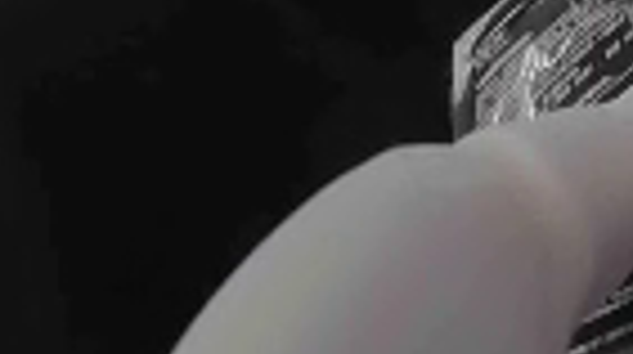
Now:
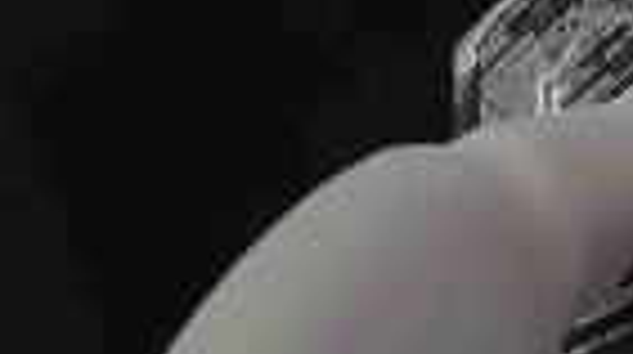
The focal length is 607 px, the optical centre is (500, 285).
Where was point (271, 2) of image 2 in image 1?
[272, 27]
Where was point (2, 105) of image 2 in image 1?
[1, 113]
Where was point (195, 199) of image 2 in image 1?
[188, 221]
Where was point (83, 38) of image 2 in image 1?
[84, 51]
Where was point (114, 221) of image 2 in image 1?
[107, 238]
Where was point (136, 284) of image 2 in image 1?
[127, 303]
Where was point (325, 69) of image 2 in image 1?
[323, 98]
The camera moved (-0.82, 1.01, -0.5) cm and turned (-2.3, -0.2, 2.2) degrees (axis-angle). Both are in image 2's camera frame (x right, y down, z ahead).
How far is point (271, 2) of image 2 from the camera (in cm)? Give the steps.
Match in image 1: (272, 27)
Lens distortion: too large to triangulate
Estimated depth ~ 77.5 cm
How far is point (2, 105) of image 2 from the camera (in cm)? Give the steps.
Match in image 1: (1, 113)
Lens distortion: too large to triangulate
Estimated depth ~ 73.3 cm
